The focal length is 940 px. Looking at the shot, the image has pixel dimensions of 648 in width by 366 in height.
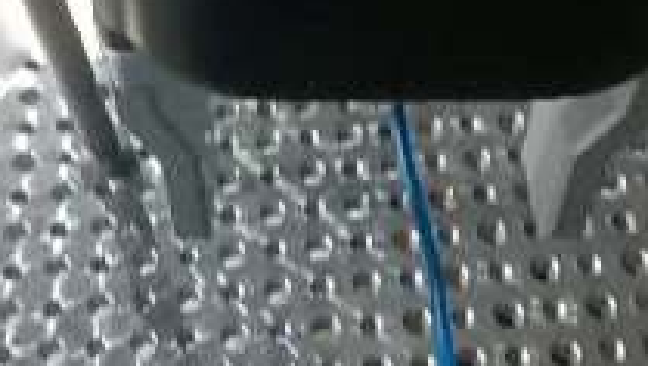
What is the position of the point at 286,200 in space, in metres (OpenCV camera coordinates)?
(-0.012, 0.006, 0.315)

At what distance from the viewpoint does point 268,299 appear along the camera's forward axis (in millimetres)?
297

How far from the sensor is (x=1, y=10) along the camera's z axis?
0.362 metres

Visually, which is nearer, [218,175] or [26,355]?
[26,355]

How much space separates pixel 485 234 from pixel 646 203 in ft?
0.175

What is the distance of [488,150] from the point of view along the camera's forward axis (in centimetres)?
32.3

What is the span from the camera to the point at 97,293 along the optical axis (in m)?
0.299

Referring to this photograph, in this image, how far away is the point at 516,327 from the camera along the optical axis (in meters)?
0.292

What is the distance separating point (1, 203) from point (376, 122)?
0.132 meters

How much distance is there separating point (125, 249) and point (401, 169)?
0.096 meters

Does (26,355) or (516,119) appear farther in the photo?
(516,119)

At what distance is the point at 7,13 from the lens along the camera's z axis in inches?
14.21

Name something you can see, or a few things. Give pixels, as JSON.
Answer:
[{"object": "blue cable", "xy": [432, 262]}]

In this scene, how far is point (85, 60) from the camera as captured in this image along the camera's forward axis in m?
0.281

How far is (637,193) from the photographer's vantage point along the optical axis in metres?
0.313

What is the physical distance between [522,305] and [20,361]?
0.156 meters

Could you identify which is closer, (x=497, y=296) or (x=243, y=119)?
(x=497, y=296)

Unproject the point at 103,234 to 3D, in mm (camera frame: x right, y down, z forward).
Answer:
(-73, 17, 311)
